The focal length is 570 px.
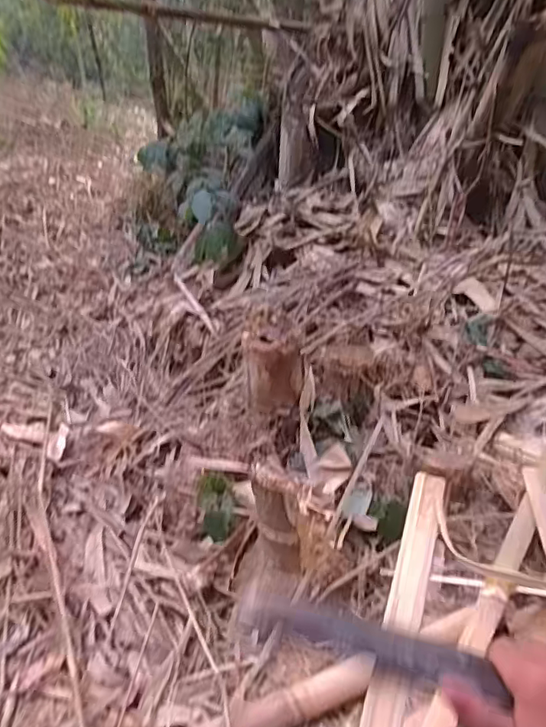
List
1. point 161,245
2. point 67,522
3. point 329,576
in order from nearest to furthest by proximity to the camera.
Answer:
point 329,576 < point 67,522 < point 161,245

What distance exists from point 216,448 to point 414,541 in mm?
808

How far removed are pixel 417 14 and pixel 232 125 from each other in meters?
0.76

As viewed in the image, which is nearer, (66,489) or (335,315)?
(66,489)

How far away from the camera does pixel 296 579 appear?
0.91m

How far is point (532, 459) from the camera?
110.2 centimetres

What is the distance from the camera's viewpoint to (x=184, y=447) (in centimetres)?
132.3

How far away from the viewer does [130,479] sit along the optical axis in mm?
1319

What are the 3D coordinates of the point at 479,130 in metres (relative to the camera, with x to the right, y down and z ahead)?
(0.546, -0.617, 1.514)

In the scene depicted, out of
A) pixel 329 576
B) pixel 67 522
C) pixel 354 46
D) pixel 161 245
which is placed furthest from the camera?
pixel 161 245

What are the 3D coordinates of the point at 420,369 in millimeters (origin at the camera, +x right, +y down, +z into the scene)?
(319, 14, 1243)

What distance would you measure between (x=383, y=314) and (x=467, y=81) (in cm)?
78.0

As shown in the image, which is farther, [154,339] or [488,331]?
[154,339]

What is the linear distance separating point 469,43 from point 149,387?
134.0 cm

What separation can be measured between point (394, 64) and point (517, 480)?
4.261 feet

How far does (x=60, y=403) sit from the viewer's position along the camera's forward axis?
5.117 feet

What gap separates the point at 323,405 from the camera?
120.5 centimetres

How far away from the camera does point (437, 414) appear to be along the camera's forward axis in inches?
46.65

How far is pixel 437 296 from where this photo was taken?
146.9cm

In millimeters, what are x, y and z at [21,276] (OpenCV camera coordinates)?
(-1174, -409, 2681)

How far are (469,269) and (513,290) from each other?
0.15 m

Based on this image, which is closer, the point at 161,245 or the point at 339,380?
the point at 339,380

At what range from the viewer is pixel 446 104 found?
1.73 m
